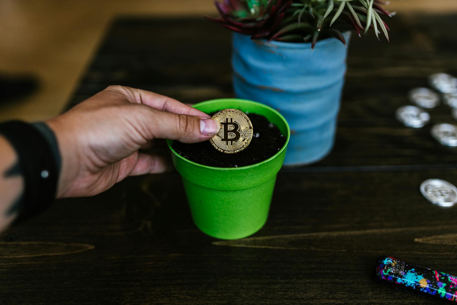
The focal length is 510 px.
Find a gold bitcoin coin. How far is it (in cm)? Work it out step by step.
Location: (232, 131)
Opposite edges: (228, 153), (235, 109)
Apparent size = √((235 - 228)² + (153 - 109)²) = 45 px
True size ≈ 3.9 cm
Depth = focal length · true size / apparent size = 510 · 3.9 / 45 = 44.2 cm
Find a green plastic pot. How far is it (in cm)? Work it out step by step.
Location: (231, 186)
Opposite edges: (217, 237), (253, 102)
Apparent size = √((253 - 217)² + (237 - 102)²) = 140 px
True size ≈ 12.0 cm
Depth = focal length · true size / apparent size = 510 · 12.0 / 140 = 43.7 cm
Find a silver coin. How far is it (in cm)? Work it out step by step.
Location: (412, 116)
Opposite edges: (395, 112), (429, 120)
Apparent size = √((429 - 395)² + (120 - 112)²) = 35 px
True size ≈ 4.1 cm
Depth = focal length · true size / apparent size = 510 · 4.1 / 35 = 59.7 cm
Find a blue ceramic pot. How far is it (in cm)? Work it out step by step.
Location: (295, 88)
Opposite edges: (235, 33), (333, 141)
Apparent size = √((333 - 235)² + (141 - 33)²) = 146 px
True size ≈ 14.6 cm
Depth = focal length · true size / apparent size = 510 · 14.6 / 146 = 51.0 cm
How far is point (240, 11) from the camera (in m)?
0.52
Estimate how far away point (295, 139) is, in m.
0.53
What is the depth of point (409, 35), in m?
0.75
